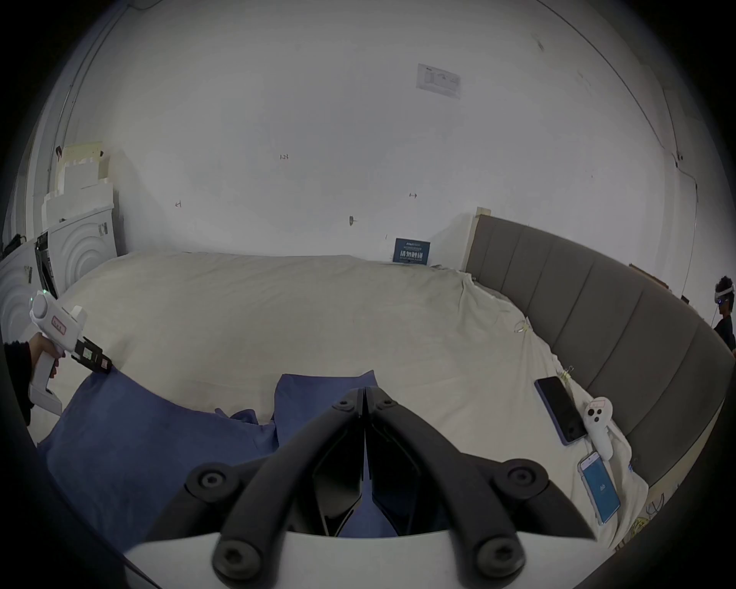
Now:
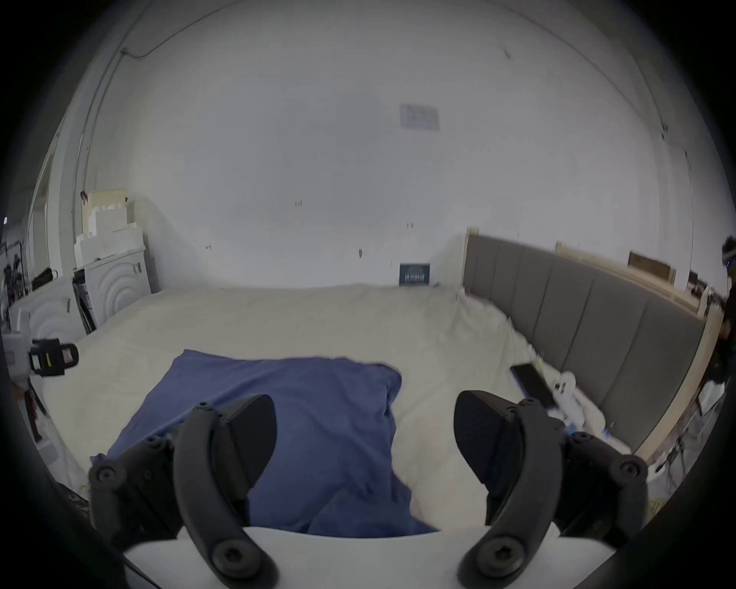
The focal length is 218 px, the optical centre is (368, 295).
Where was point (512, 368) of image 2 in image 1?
[537, 383]
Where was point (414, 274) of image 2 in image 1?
[412, 251]
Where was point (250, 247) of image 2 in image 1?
[223, 206]
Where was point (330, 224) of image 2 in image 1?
[319, 184]
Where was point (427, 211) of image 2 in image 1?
[434, 183]
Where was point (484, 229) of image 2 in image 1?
[497, 212]
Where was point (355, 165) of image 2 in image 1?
[358, 120]
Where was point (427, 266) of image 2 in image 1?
[427, 244]
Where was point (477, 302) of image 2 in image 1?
[486, 293]
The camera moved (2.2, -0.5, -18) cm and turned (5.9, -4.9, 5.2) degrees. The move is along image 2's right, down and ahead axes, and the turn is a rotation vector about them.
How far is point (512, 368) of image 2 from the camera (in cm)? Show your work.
Match in image 1: (537, 383)
Lens distortion: too large to triangulate
Depth: about 47.0 cm
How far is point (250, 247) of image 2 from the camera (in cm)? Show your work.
Match in image 1: (223, 206)
Lens distortion: too large to triangulate
Depth: about 114.9 cm
